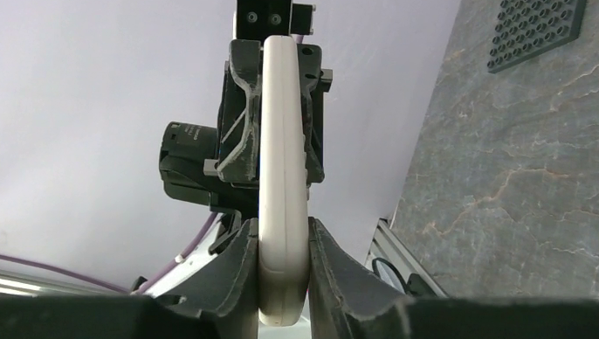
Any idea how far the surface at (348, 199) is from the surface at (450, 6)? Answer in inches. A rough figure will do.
About 16 inches.
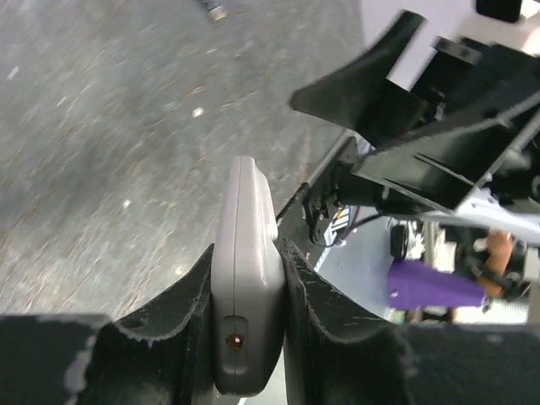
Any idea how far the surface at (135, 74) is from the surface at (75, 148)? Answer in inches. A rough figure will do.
About 3 inches.
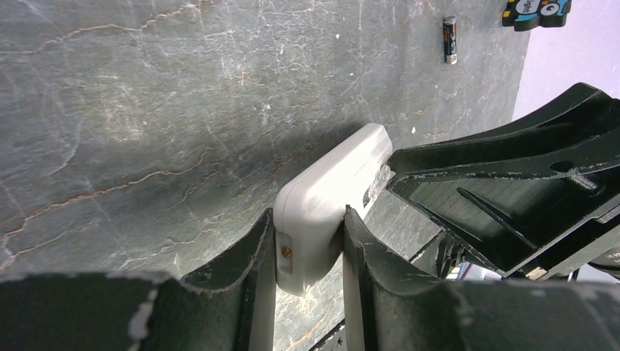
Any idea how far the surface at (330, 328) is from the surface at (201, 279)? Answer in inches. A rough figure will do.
About 8 inches.
